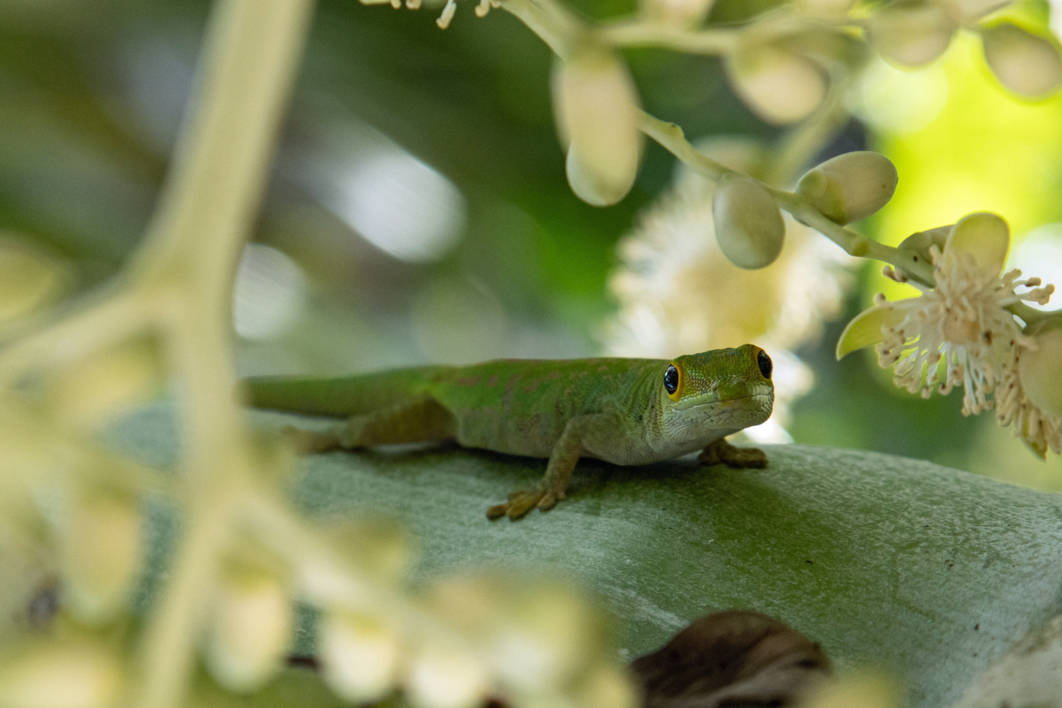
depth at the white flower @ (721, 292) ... 15 cm.
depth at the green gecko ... 15 cm.
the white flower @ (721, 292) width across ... 3 cm.
